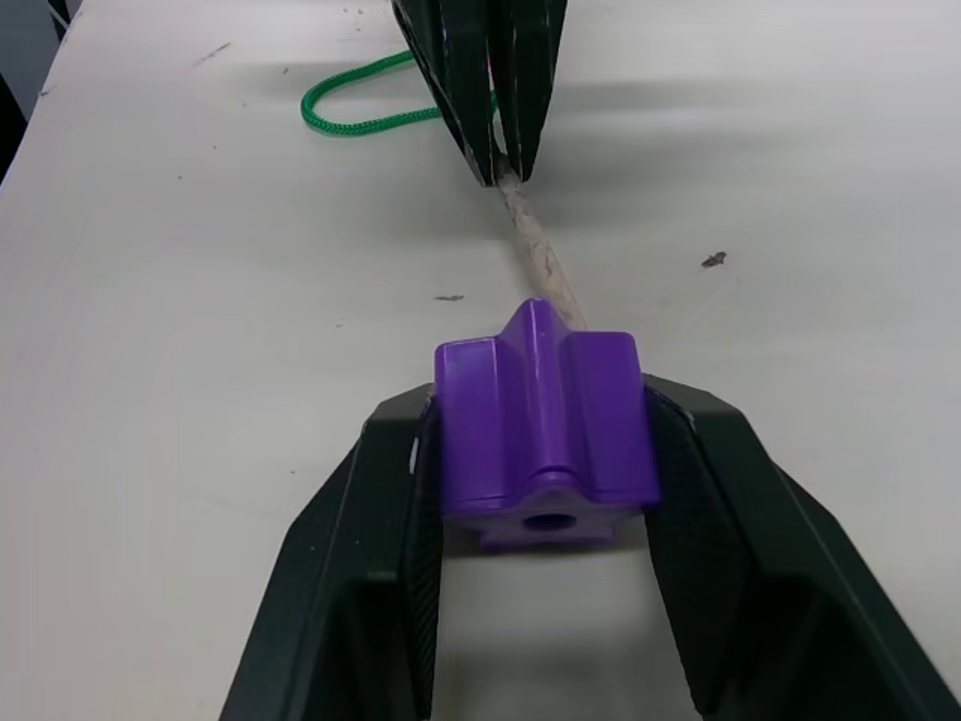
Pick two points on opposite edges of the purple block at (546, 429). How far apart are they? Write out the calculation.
Real span ≈ 3.6 cm
Edges: (540, 299), (552, 542)
Apparent span = √((552 − 540)² + (542 − 299)²) = 243 px
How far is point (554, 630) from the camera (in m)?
0.087
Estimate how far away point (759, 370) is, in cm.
11.5
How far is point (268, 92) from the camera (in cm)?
15.4
